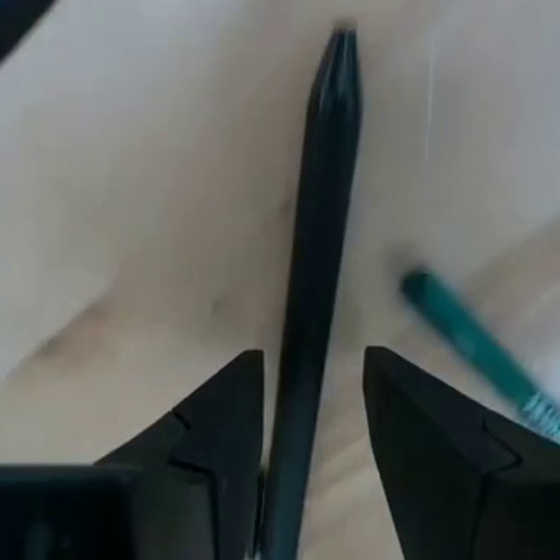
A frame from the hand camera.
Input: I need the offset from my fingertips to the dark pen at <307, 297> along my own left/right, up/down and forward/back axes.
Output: left: 0.1 inches; up: 0.7 inches; back: 0.0 inches
